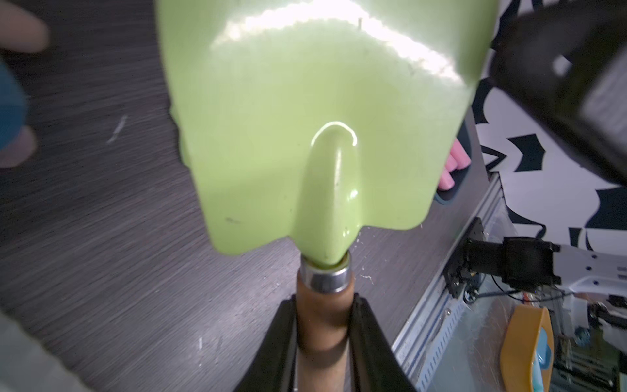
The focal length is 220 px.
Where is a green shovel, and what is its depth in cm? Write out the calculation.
Location: (315, 118)
Edges: (178, 132), (456, 132)
Apparent span = 456 - 178 = 278 px
Physical span ~ 7.1 cm
Distance = focal length * physical span / apparent span = 220 * 7.1 / 278 = 5.6 cm
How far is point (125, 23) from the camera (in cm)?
16.7
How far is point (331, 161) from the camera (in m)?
0.058
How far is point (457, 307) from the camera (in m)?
0.453
